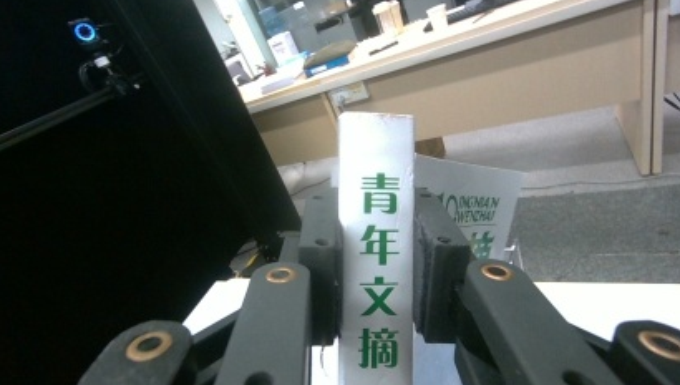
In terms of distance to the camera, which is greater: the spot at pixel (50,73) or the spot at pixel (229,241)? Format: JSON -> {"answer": "spot at pixel (229,241)"}
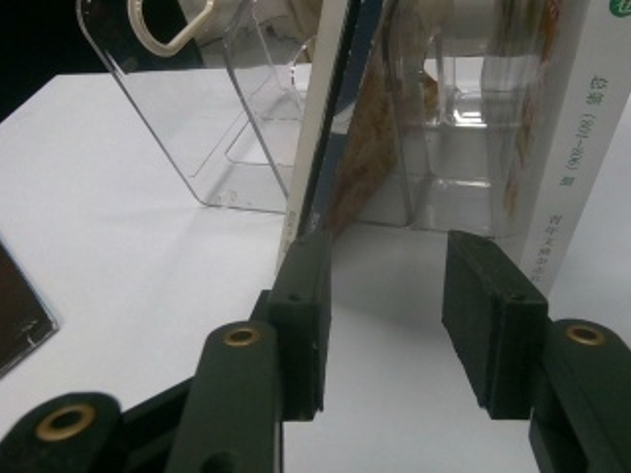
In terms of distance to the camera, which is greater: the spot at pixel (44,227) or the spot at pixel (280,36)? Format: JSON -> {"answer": "spot at pixel (44,227)"}
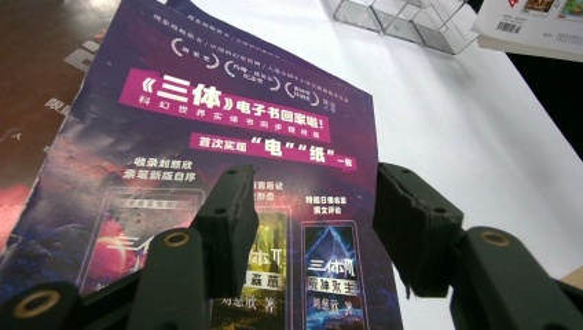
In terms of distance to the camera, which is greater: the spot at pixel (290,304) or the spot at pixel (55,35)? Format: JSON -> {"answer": "spot at pixel (55,35)"}
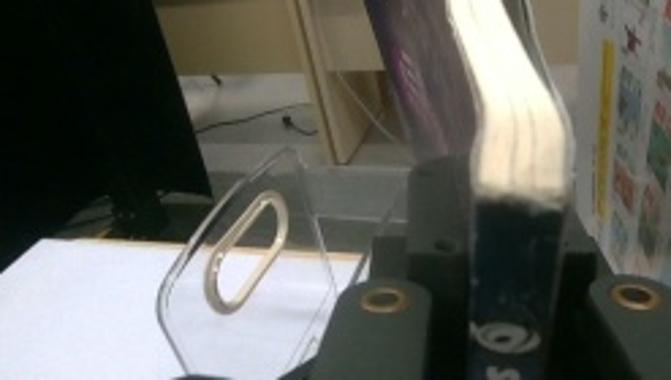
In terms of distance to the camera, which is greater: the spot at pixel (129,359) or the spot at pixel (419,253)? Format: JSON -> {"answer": "spot at pixel (129,359)"}
